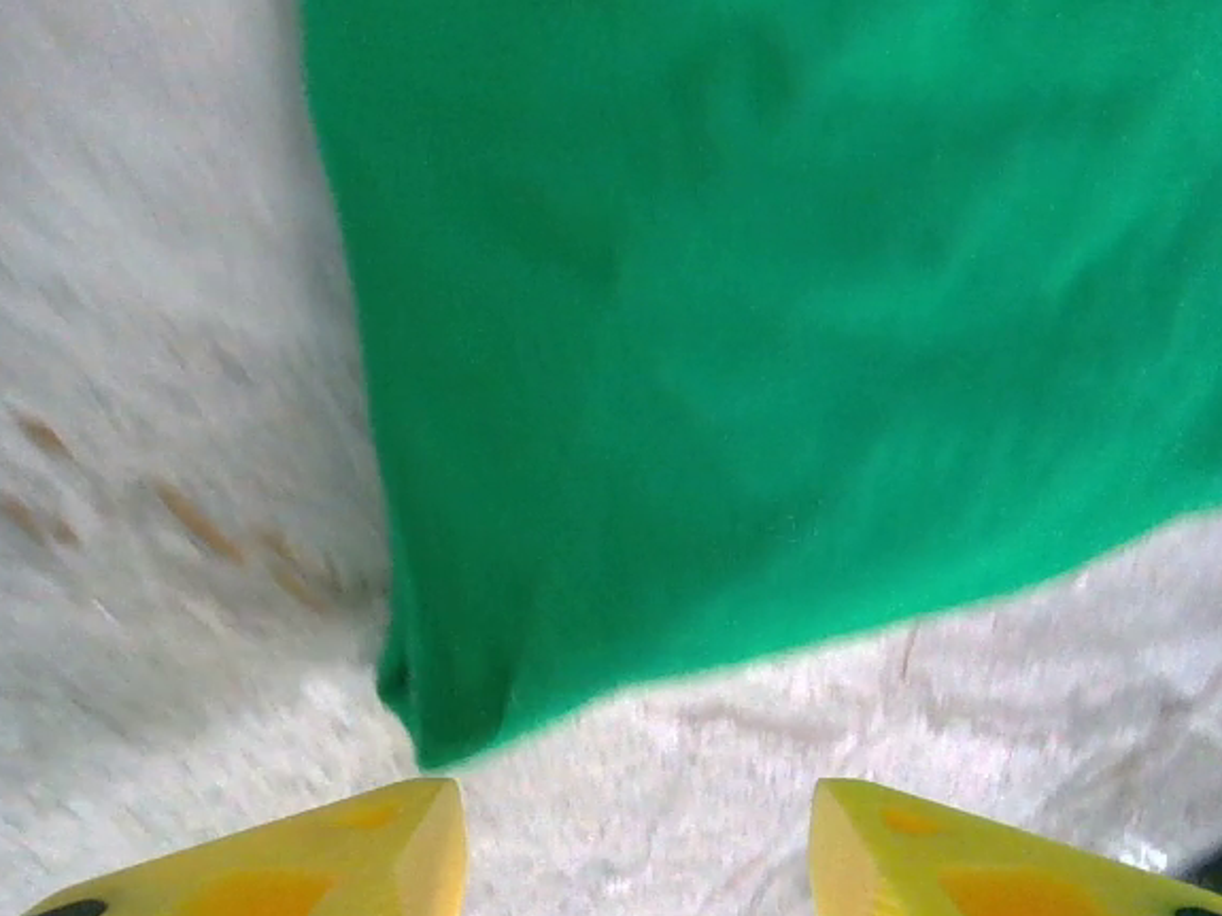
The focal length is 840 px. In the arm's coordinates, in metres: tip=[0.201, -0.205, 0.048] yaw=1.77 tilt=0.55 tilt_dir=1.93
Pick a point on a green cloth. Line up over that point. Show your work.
Green cloth: at (791, 324)
Where the gripper would land: (502, 671)
Gap right in the image: about 0.036 m
Gap up in the image: about 0.050 m
Image right, in the arm's axes = (cos(yaw), sin(yaw)) = (cos(1.77), sin(1.77)) = (-0.198, 0.980)
Image up, in the arm's axes = (-sin(yaw), cos(yaw)) = (-0.980, -0.198)
Move = gap right * image right + gap up * image up = 0.036 * (-0.198, 0.980) + 0.050 * (-0.980, -0.198) = (-0.056, 0.025) m
Goal = tip + move = (0.201, -0.205) + (-0.056, 0.025) = (0.145, -0.180) m
Length of the move = sqrt((-0.056)^2 + 0.025^2) = 0.061 m
Lined up to begin with (within 0.02 m)? 0.061 >= 0.02, so no
